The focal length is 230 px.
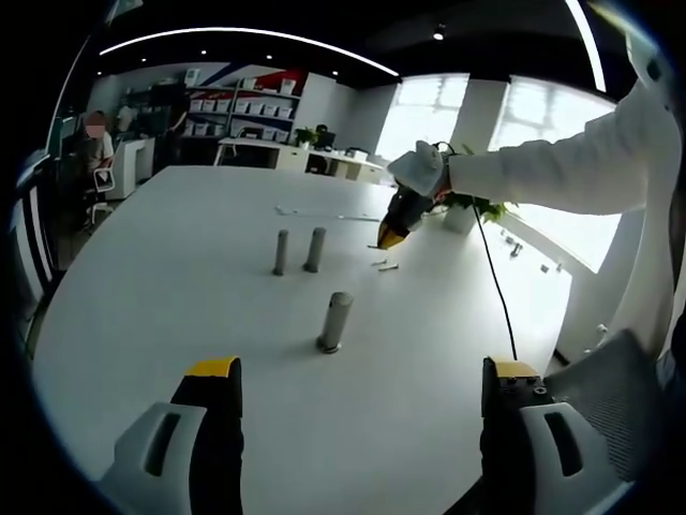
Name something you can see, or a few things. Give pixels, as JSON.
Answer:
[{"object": "white sleeve", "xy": [557, 161]}]

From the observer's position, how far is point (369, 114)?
436.3 cm

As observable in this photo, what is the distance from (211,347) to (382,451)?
0.179m

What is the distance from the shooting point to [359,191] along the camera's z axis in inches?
38.89

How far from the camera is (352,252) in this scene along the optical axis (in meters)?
0.429

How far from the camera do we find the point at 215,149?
3779mm

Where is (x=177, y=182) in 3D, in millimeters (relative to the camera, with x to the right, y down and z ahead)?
(-571, -251, 518)

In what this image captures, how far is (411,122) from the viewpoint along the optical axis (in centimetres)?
341.4

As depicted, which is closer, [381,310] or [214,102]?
[381,310]

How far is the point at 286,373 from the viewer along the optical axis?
7.12 inches

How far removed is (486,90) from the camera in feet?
6.513

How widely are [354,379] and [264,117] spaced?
5611 mm

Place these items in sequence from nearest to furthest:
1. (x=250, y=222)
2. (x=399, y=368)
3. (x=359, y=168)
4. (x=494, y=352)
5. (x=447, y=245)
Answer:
(x=399, y=368) → (x=494, y=352) → (x=250, y=222) → (x=447, y=245) → (x=359, y=168)

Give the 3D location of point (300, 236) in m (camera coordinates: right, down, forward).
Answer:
(-0.110, -0.049, 0.429)

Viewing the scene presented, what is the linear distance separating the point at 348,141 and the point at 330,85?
1.644 metres

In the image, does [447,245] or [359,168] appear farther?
[359,168]

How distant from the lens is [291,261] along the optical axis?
0.343 m

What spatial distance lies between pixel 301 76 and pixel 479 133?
4447mm
